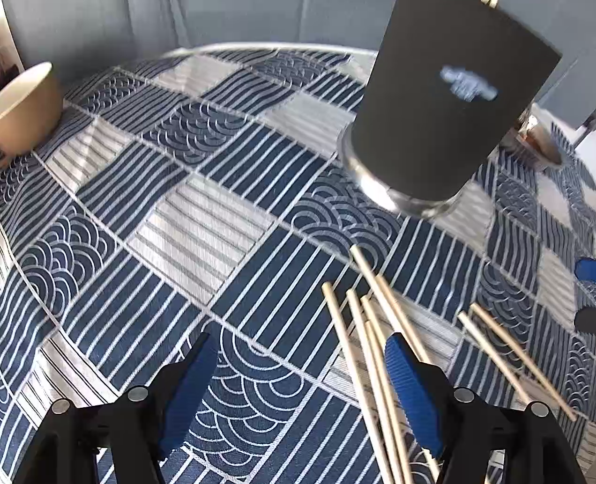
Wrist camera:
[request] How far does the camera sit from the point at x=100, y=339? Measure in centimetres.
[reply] The point at x=100, y=339 sits about 13.7 centimetres away.
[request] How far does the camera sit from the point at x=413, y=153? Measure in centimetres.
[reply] The point at x=413, y=153 sits about 17.3 centimetres away.
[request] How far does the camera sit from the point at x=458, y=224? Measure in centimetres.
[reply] The point at x=458, y=224 sits about 21.6 centimetres away.
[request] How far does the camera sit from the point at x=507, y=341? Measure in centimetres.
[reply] The point at x=507, y=341 sits about 17.0 centimetres away.
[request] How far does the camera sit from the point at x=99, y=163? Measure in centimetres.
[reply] The point at x=99, y=163 sits about 19.7 centimetres away.
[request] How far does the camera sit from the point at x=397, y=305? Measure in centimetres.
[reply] The point at x=397, y=305 sits about 17.2 centimetres away.
